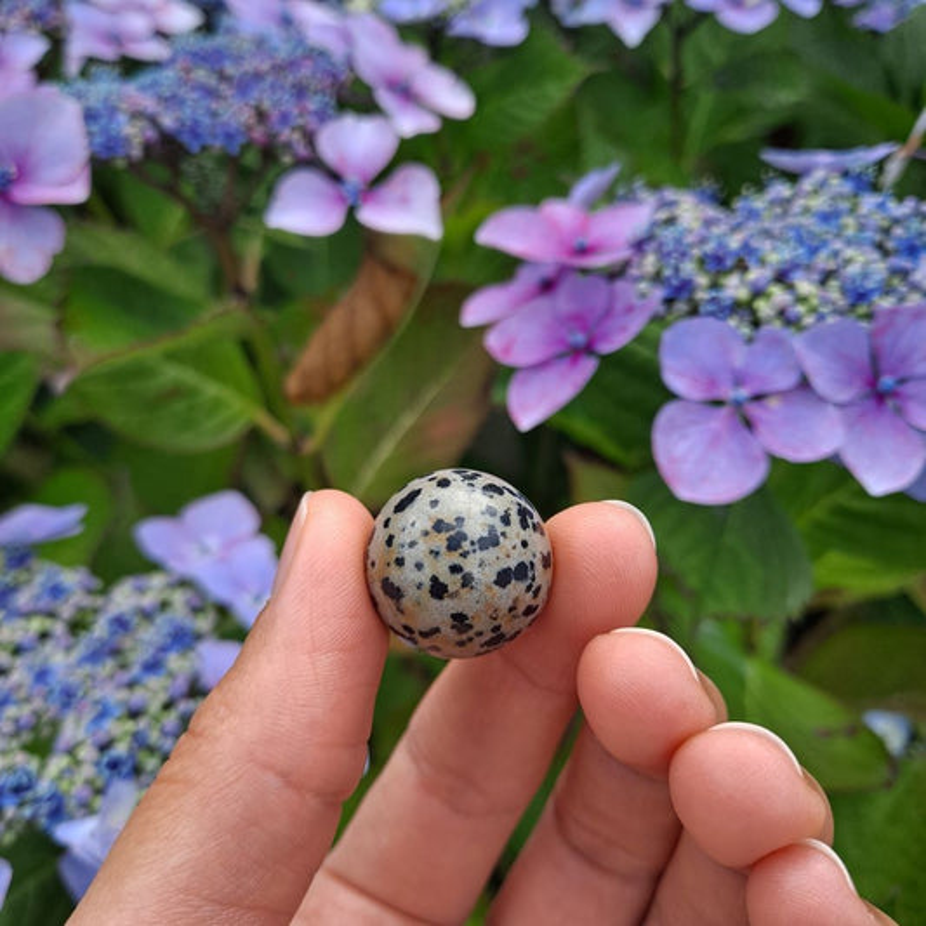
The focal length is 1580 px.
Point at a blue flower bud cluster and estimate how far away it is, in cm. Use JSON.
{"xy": [212, 96], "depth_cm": 37.6}
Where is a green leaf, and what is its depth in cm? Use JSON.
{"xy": [410, 403], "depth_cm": 39.6}
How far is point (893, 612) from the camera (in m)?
0.44
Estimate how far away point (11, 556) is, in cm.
35.8
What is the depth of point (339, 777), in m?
0.28
